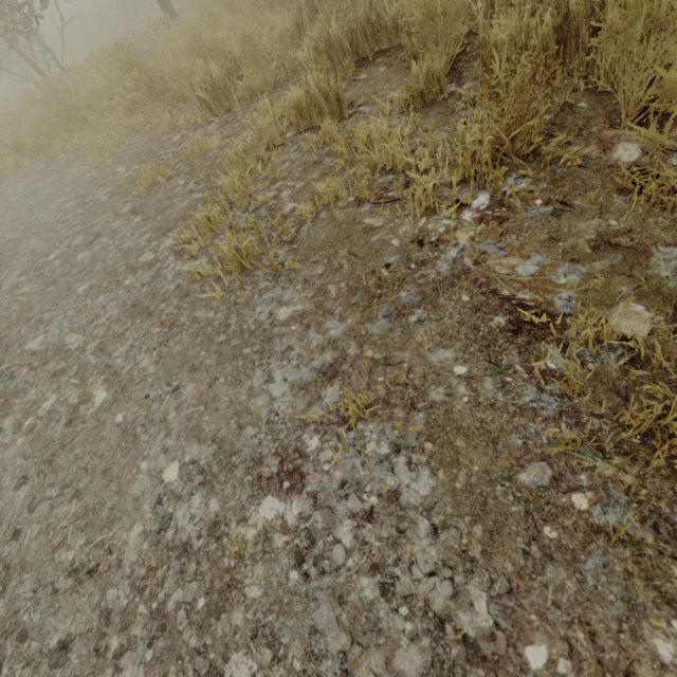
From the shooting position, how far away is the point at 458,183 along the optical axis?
5.80ft

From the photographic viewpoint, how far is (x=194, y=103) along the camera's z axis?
4.99 metres

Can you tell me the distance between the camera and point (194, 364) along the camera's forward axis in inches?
64.5

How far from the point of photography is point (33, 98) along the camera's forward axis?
8.32 m

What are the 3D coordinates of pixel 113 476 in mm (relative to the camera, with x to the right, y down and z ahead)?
(-930, 571, 1400)

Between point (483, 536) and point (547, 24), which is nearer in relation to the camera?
point (483, 536)

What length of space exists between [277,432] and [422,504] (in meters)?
0.57

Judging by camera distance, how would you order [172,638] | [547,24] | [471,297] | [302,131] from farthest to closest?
[302,131]
[547,24]
[471,297]
[172,638]

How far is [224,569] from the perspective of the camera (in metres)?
1.04

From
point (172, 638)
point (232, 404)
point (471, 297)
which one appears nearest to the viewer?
point (172, 638)

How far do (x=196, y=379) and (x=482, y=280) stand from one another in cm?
132

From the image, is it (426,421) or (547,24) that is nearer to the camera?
(426,421)

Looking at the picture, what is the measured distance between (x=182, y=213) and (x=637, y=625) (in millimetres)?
3228

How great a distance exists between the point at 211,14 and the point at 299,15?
10.7 feet

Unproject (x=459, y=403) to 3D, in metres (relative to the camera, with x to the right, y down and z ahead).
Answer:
(0.39, 0.21, 1.10)

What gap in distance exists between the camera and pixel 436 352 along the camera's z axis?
123 centimetres

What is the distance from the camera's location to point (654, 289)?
1100 mm

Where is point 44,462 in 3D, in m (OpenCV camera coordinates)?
(-1.38, 0.58, 1.59)

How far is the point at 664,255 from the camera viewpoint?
116 cm

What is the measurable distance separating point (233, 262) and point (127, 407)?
0.91 m

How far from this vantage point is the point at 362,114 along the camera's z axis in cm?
257

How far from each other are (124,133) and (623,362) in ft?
22.1

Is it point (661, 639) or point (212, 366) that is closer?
point (661, 639)
